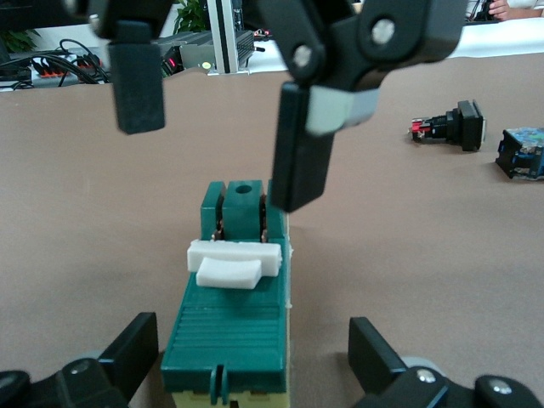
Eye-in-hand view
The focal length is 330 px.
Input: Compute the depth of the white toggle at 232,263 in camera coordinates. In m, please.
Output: 0.130 metres.
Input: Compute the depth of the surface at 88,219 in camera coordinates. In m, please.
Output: 0.249 metres.
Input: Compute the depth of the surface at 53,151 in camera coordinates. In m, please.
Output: 0.373 metres.
